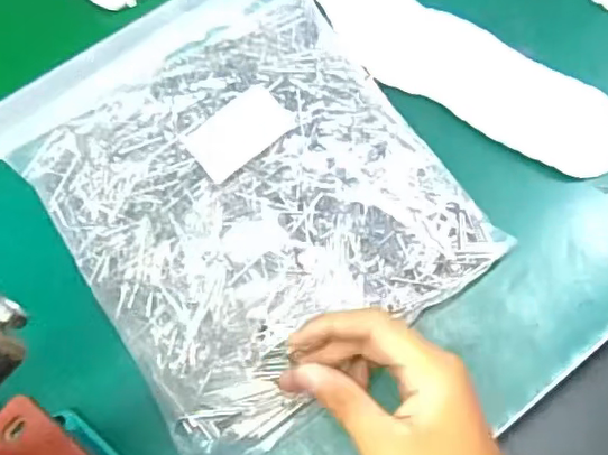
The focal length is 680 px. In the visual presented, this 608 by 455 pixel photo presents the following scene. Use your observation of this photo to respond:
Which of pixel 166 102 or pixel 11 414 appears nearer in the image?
pixel 11 414

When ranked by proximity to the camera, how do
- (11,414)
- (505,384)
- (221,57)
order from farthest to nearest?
(221,57) > (505,384) > (11,414)

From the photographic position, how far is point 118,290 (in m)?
0.426

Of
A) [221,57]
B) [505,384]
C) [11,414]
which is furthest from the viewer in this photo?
[221,57]

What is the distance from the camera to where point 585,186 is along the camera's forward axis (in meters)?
0.445

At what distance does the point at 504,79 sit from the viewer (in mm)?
459

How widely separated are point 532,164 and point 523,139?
1.8 centimetres

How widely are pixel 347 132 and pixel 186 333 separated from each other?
15.6 centimetres

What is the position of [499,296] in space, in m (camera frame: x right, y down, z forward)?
(0.123, 0.043, 0.424)

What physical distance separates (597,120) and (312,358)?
257 mm

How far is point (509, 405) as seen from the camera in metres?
0.402

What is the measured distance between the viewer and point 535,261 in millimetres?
431

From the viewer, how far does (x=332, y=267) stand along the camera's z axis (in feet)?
1.356

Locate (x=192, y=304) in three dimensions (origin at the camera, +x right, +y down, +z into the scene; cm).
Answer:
(-6.7, 4.6, 42.0)

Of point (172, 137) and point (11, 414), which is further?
point (172, 137)

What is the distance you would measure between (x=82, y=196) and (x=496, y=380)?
28.1 cm

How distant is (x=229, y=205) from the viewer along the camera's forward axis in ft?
1.371

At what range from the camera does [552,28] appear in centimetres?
49.3

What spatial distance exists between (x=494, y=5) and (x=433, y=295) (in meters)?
0.240

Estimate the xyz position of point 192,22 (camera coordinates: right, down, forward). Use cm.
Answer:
(-8.1, -14.9, 49.3)

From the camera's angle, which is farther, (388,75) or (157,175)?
(388,75)

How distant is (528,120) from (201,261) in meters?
0.237

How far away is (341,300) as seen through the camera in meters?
0.412
